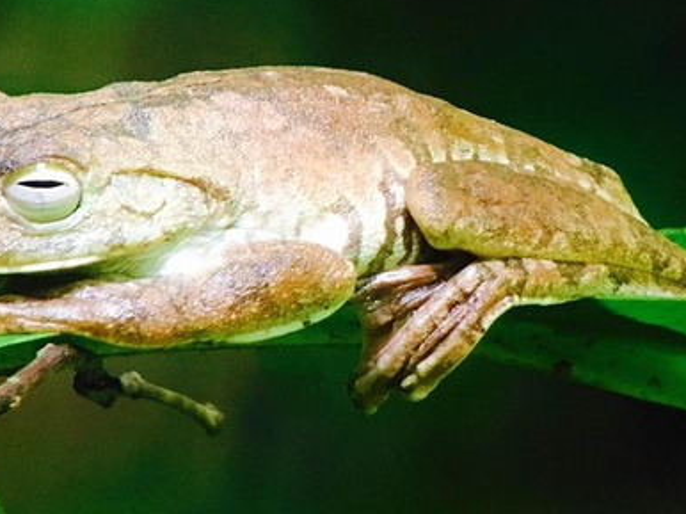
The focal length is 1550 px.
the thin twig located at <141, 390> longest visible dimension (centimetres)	1.5
